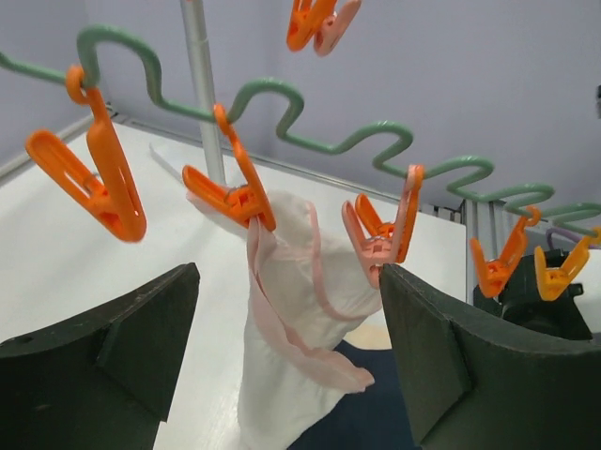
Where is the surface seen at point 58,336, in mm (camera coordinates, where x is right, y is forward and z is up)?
(-52, 78, -23)

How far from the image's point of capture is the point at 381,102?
0.594 meters

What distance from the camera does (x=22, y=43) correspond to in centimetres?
55.9

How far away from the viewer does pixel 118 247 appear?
494 millimetres

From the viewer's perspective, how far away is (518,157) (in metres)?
0.585

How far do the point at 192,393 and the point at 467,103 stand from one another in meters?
0.541

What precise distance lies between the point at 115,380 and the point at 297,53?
0.591m

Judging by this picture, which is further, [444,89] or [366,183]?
[366,183]

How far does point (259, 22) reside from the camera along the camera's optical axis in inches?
22.44

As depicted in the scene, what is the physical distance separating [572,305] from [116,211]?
368 millimetres

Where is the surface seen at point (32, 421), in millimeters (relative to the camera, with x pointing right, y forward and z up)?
(-47, 63, -33)

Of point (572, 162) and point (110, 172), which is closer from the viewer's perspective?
point (110, 172)

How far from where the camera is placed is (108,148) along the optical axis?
127 millimetres

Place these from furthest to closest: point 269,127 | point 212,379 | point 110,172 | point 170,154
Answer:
point 269,127 > point 170,154 > point 212,379 > point 110,172

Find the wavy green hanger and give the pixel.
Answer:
(295,101)

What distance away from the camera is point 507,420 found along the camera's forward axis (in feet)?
0.209

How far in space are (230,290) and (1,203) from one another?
36.5 cm

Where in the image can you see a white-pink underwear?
(300, 319)

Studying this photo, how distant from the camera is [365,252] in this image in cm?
19.7
